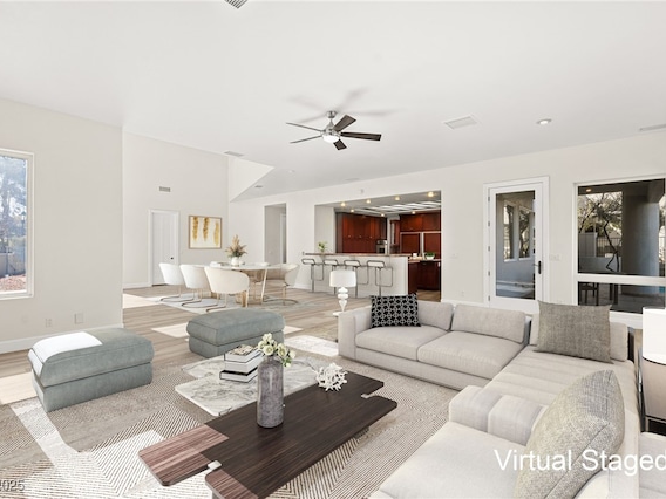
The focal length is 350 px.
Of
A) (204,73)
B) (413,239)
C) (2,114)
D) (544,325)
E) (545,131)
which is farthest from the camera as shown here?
(413,239)

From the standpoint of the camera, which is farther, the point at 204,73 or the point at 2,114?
the point at 2,114

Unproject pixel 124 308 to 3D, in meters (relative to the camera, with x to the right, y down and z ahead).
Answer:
(-3.97, 1.13, 6.60)

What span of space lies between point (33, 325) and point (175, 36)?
3.79 m

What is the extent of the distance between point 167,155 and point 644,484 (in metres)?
11.6

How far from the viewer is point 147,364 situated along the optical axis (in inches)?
120

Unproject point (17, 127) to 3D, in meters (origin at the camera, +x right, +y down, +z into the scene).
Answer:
(-3.70, -1.44, 4.05)

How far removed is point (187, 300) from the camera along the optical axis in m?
7.62

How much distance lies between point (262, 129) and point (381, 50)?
2.49 meters

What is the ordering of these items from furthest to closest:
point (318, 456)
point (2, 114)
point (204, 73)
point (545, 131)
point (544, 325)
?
point (545, 131) → point (2, 114) → point (204, 73) → point (544, 325) → point (318, 456)

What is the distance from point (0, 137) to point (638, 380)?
6479 mm

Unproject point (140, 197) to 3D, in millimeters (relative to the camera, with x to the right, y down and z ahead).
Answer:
(-5495, -1487, 9858)

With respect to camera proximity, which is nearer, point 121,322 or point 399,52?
point 399,52

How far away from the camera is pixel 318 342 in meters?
4.37

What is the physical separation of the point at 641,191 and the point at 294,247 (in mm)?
7662

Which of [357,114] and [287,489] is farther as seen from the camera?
[357,114]

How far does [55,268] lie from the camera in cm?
431

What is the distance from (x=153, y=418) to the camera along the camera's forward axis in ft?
8.04

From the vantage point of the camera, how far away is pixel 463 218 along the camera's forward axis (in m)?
6.76

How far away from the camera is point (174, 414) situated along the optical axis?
2.52 meters

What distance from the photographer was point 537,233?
591 cm

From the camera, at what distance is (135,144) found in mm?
9740

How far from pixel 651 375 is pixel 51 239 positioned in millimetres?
5873
